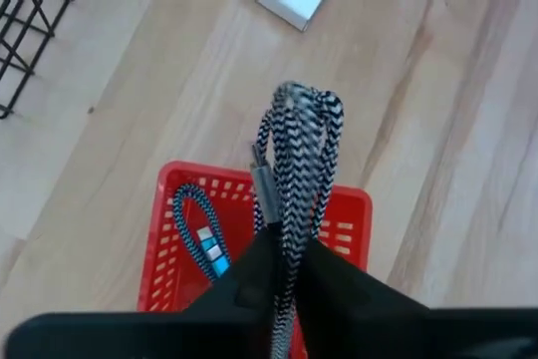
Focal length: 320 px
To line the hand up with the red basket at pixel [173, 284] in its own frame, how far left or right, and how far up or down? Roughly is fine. Left by 6 centimetres; down by 7 centimetres
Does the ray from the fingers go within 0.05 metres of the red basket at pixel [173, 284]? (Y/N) N
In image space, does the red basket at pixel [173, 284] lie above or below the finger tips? Below
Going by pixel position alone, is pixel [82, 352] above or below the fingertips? Below
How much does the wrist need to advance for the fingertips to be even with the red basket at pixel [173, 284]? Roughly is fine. Around 6 centimetres
